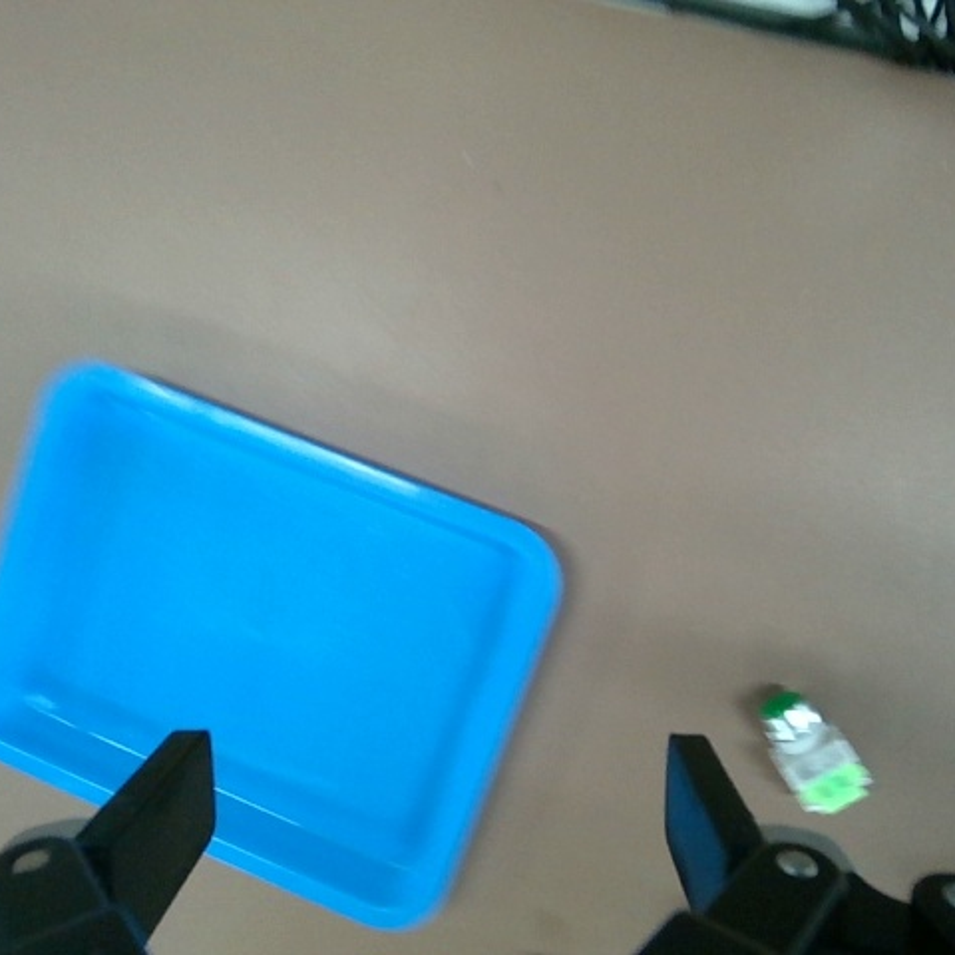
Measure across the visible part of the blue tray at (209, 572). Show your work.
Real size ≈ 33.4 cm
Edge pixels: (0, 551), (503, 745)
Apparent size = √((503 - 0)² + (745 - 551)²) = 539 px
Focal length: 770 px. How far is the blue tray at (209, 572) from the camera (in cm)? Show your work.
Distance = focal length · real size / apparent size = 770 · 33.4 / 539 = 47.7 cm
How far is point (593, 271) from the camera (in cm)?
44.9
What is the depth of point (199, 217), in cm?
47.6
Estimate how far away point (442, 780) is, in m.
0.479
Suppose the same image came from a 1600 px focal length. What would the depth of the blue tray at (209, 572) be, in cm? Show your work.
Distance = focal length · real size / apparent size = 1600 · 33.4 / 539 = 99.1 cm
